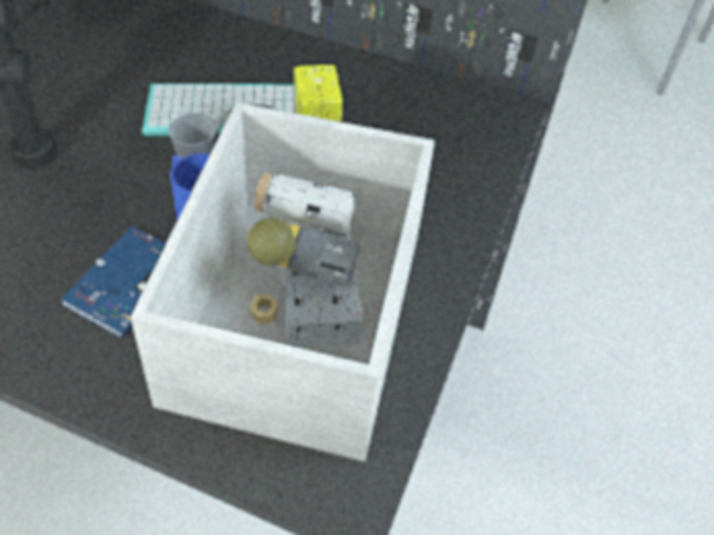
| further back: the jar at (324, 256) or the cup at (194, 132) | cup |
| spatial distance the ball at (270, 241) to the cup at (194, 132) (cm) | 42.0 |
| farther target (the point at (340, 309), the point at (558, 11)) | point at (558, 11) |
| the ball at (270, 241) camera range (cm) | 111.0 |
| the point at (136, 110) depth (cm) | 152.3 |
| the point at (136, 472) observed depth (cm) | 193.0 |
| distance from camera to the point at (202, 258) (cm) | 119.2 |
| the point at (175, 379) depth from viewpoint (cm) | 108.2 |
